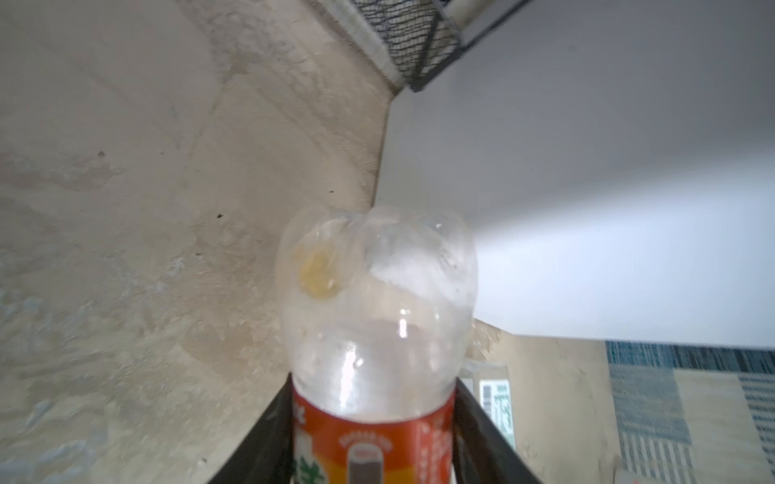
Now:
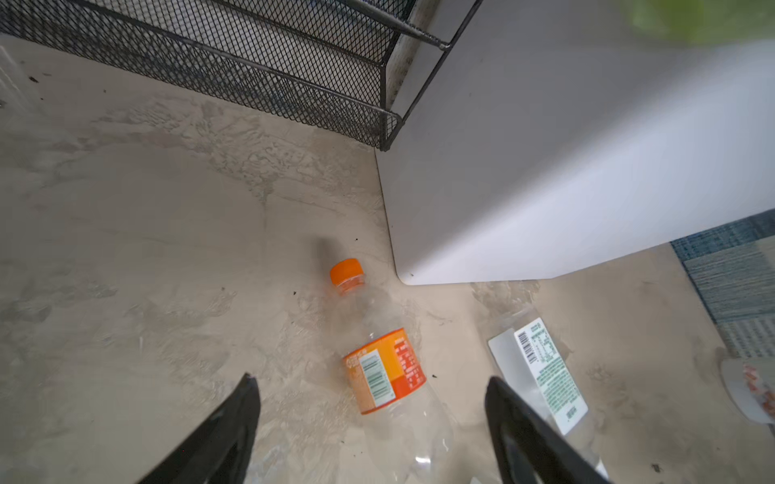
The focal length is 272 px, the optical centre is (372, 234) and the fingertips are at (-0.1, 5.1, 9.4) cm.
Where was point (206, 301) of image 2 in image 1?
[58, 157]
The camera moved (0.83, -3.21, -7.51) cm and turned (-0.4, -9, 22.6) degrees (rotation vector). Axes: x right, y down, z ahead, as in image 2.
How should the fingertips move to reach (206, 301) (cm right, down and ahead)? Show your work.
Match in image 1: (58, 157)
Lens distortion: small
Without the rotation = (58, 157) rotated by (0.4, 9, -22.6) degrees = (138, 267)
Shift in x = 138 − 206 = -68 px
Pixels from centre = 138 − 372 = -234 px
Depth = (focal length × move right − pixels from centre × move ahead) ÷ shift = (272 × 0.83 − (-234) × (-7.51)) ÷ (-68) = (225.76 − 1757.34) ÷ (-68) = -1531.58 ÷ (-68) = 22.5 cm
Right of the camera ≈ -13.8 cm
Down from the camera ≈ 5.3 cm
Offset = (right, down, depth) − fingertips = (-13.8, 5.3, 22.5) − (-0.1, 5.1, 9.4) = (-13.7, 0.2, 13.1) cm
Between the fingers? no
